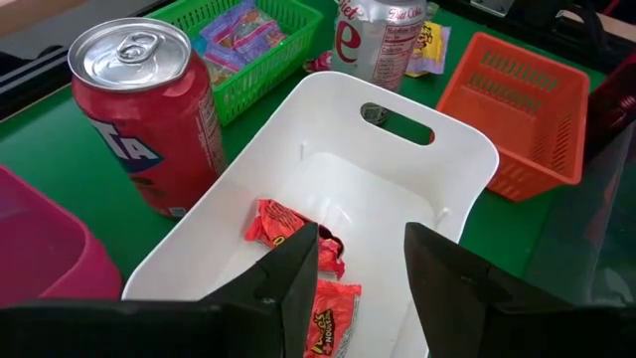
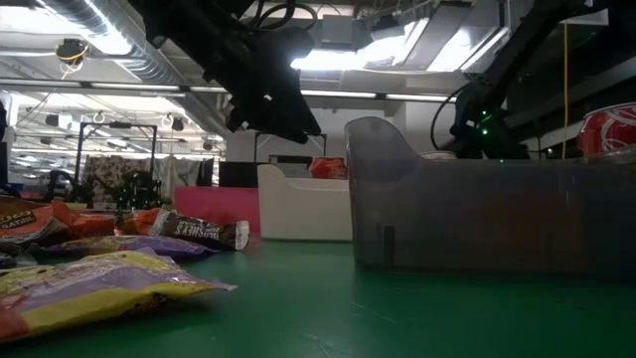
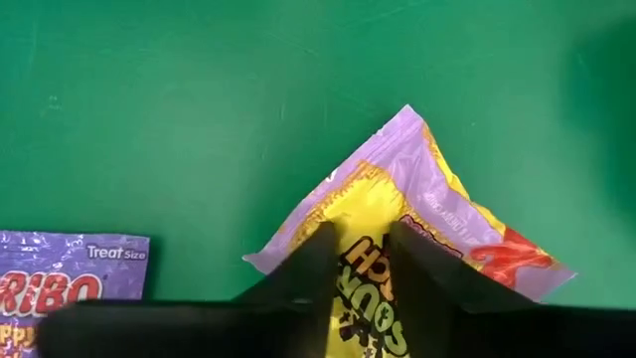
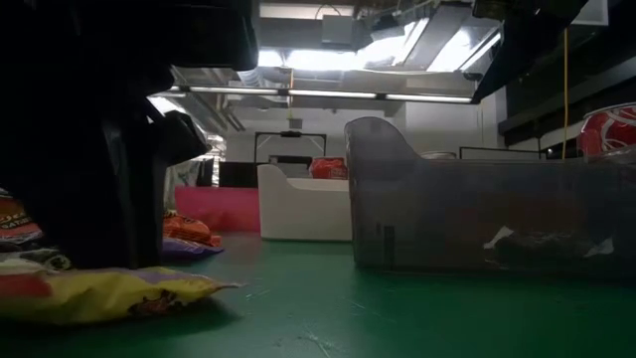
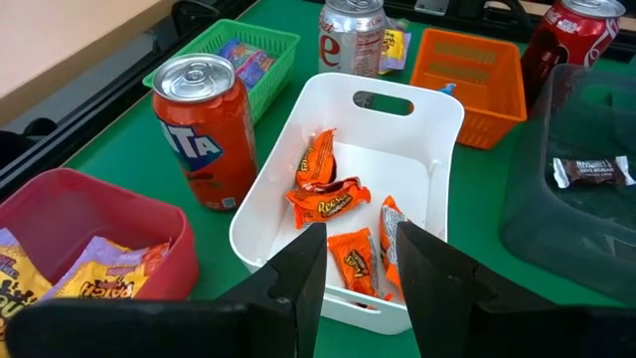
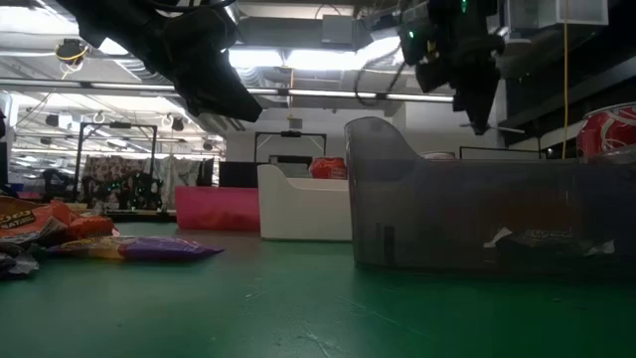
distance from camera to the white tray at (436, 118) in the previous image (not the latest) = 290 millimeters
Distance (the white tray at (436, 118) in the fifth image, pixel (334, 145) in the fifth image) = 107 millimeters
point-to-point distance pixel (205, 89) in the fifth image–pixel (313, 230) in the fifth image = 153 millimeters
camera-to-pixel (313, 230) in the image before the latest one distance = 96 millimeters
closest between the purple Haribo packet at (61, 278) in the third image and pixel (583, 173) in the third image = the purple Haribo packet at (61, 278) in the third image
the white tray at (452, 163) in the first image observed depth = 229 millimeters
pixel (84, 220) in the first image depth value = 232 millimeters
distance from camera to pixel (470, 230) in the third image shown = 98 millimeters
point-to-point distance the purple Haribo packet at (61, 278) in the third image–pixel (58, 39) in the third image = 69 millimeters
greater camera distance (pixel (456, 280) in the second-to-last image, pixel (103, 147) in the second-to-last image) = pixel (103, 147) in the second-to-last image
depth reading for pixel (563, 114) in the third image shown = 114 millimeters
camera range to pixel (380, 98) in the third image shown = 106 millimeters
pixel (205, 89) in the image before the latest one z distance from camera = 208 millimeters
